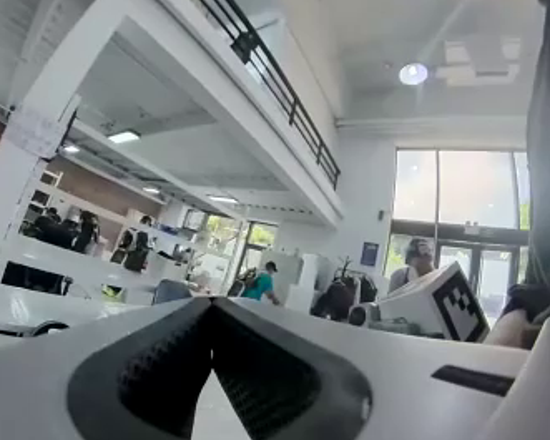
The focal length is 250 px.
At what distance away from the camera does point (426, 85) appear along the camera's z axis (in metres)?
5.156

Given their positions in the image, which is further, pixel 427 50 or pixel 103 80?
pixel 427 50

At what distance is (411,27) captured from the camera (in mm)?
3753

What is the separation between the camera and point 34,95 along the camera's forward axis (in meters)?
0.744

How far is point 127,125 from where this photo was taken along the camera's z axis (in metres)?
3.175

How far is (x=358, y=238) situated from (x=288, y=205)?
1.600 meters

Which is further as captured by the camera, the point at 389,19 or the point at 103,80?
the point at 389,19

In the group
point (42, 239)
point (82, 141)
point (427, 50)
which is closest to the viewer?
point (82, 141)

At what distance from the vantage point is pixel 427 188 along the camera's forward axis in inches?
204.03

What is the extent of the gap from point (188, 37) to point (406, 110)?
5253 mm

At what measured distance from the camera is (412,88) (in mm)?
5256

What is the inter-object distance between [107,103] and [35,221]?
6.106 feet

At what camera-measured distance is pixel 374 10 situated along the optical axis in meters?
3.596

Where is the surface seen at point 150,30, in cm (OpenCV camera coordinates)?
(-77.1, -125.0, 121.2)

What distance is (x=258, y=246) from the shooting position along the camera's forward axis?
246.31 inches

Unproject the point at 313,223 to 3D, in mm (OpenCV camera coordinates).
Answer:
(834, 79, 5624)

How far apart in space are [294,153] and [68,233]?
2838 millimetres

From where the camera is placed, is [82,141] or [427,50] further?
[427,50]

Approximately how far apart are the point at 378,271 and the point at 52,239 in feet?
17.083

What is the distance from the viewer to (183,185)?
184.6 cm

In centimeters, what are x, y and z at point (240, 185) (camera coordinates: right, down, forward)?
(-62.4, -63.2, 452.2)

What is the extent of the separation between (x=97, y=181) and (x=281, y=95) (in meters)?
5.256

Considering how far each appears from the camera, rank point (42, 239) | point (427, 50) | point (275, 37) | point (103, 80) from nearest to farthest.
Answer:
1. point (42, 239)
2. point (103, 80)
3. point (275, 37)
4. point (427, 50)
